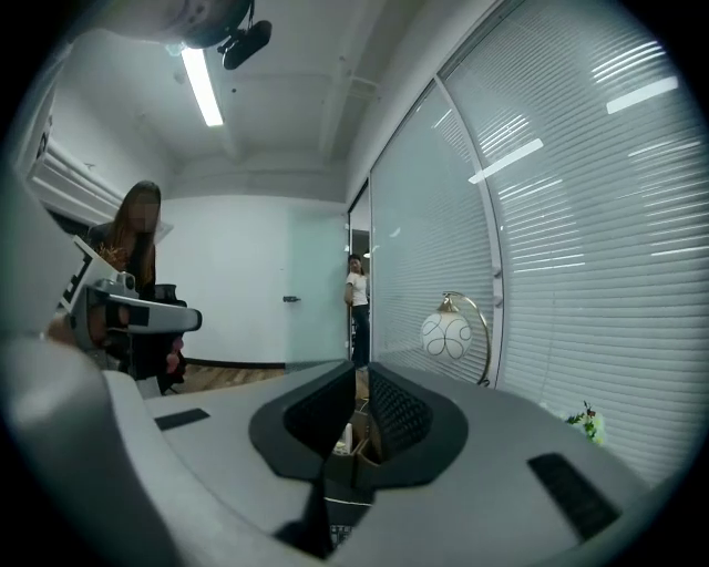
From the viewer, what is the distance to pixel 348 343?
233.7cm

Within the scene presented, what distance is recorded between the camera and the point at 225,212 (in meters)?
1.967

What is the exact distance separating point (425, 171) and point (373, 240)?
0.781 m

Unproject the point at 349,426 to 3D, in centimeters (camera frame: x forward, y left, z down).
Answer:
(28.3, 1.8, 30.0)

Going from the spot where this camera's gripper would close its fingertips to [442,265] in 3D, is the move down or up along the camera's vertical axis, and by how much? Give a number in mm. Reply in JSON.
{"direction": "up", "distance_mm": 132}

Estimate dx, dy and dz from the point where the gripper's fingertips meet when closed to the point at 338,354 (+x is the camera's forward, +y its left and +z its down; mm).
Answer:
(2196, 282, 1003)

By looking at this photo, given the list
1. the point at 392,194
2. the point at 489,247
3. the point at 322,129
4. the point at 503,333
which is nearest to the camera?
the point at 503,333

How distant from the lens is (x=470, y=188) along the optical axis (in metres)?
0.554

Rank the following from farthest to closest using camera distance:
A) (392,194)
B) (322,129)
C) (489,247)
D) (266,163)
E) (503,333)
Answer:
(266,163), (322,129), (392,194), (489,247), (503,333)

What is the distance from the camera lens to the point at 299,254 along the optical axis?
2235 millimetres

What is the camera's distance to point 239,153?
194.6cm

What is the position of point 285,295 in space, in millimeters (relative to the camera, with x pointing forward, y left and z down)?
(2152, 988, 176)

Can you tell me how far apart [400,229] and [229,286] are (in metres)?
2.245

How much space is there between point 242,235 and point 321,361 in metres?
2.123

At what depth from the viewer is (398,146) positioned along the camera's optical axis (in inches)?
41.44

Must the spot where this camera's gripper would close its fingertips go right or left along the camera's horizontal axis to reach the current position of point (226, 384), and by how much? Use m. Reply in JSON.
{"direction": "left", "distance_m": 1.549}

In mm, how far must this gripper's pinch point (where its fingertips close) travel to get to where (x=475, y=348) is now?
657

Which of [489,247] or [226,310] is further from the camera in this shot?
[226,310]

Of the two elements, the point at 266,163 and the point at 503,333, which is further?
the point at 266,163

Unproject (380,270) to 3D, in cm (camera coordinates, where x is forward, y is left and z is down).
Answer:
(136.7, -18.3, -9.4)

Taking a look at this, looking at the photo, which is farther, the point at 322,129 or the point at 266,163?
the point at 266,163

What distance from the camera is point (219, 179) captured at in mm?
1951

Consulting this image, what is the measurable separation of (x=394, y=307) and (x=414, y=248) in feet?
1.405

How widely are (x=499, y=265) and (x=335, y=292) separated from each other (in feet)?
6.723

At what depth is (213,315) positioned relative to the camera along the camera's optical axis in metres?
1.855

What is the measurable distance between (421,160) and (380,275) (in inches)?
34.52

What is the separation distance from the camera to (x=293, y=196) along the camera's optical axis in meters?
2.260
